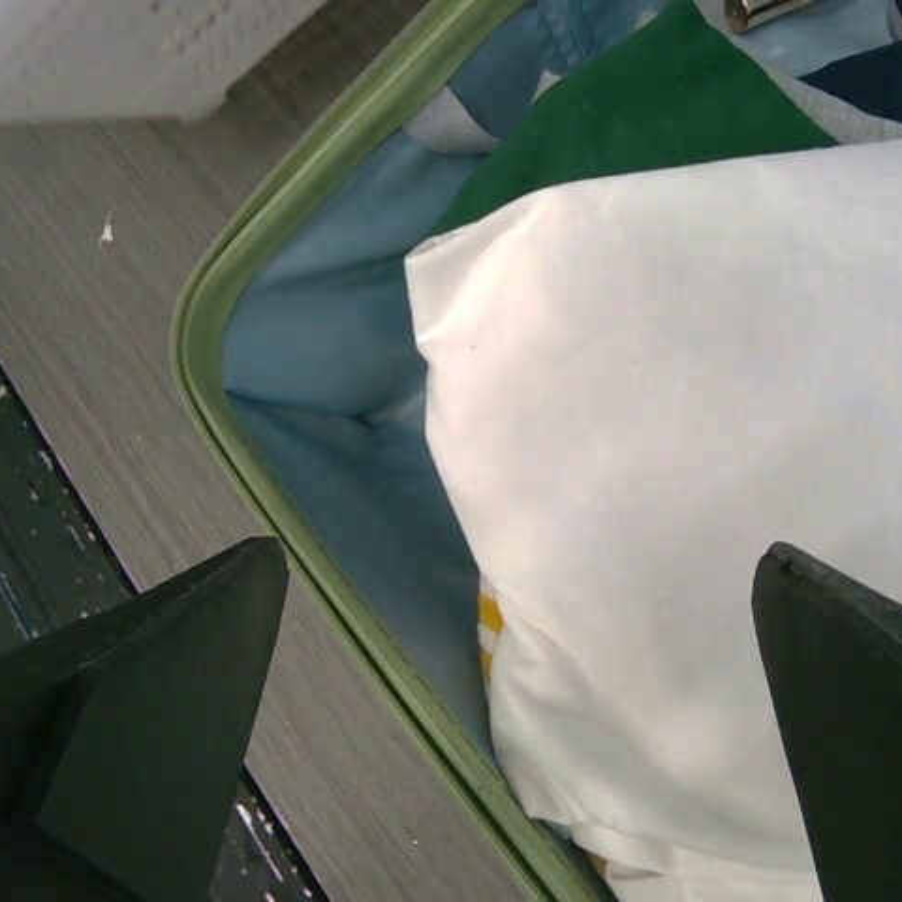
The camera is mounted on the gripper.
For alignment with the white garment near (869, 339), the direction of travel is right.
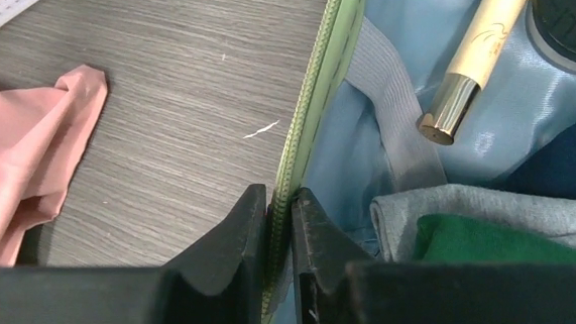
For alignment with the cream tube, the direction of travel is right.
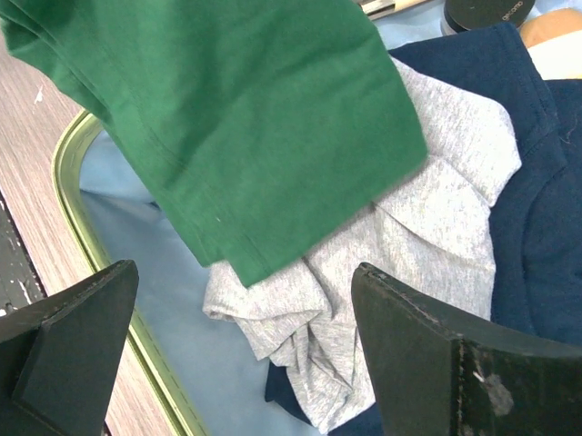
For alignment with the grey garment near (396, 245), the direction of travel is right.
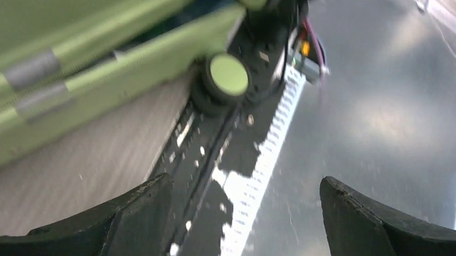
For alignment with the green cap, the direction of travel is left.
